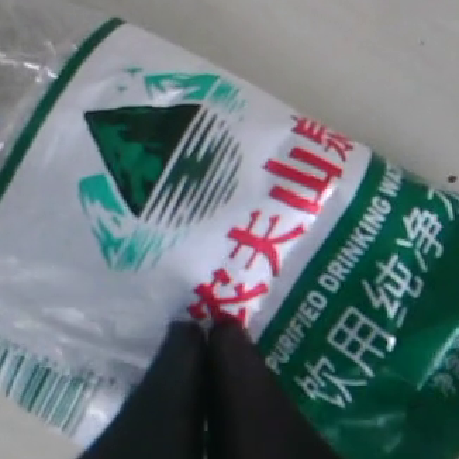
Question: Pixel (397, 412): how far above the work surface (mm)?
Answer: 39

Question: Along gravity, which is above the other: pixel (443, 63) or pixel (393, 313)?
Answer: pixel (393, 313)

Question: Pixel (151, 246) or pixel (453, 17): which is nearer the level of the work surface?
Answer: pixel (453, 17)

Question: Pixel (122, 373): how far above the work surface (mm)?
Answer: 38

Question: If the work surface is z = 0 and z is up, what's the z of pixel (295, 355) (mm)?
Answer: 38

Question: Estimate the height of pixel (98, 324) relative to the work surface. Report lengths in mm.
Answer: 38

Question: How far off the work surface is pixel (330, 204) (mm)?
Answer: 31

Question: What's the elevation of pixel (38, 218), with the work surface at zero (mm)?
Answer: 36

